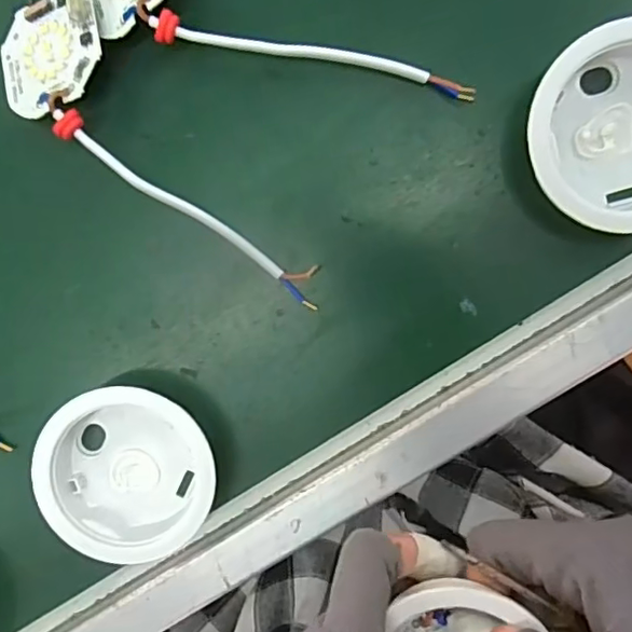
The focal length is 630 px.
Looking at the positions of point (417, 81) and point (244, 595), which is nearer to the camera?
point (417, 81)

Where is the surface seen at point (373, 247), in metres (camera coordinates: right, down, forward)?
(0.024, -0.028, 0.261)

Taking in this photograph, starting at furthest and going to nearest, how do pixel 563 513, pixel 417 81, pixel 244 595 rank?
1. pixel 244 595
2. pixel 563 513
3. pixel 417 81

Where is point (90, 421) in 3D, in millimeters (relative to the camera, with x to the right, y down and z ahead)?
(-99, 46, 269)

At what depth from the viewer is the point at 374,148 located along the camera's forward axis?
0.838 ft

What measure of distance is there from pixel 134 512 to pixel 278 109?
0.184 m

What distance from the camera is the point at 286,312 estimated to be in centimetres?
26.4

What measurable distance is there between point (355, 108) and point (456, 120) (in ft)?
0.133

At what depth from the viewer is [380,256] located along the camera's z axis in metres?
0.262

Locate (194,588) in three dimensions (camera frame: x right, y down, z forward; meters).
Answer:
(-0.053, 0.118, 0.266)

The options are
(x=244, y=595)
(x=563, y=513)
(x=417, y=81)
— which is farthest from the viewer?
(x=244, y=595)

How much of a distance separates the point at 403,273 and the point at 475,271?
0.094ft

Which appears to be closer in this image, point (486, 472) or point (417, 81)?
point (417, 81)

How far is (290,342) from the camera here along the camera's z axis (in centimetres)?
26.6

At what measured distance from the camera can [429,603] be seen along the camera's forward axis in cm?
22.4

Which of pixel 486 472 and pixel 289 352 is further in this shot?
pixel 486 472

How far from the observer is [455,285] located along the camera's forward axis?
10.26 inches

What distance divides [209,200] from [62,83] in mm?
71

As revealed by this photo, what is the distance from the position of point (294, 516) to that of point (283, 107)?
0.556ft

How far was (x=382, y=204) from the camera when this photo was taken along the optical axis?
0.848 ft

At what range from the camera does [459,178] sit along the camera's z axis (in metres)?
0.256

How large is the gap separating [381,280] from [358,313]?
16 millimetres

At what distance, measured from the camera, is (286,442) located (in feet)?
0.877
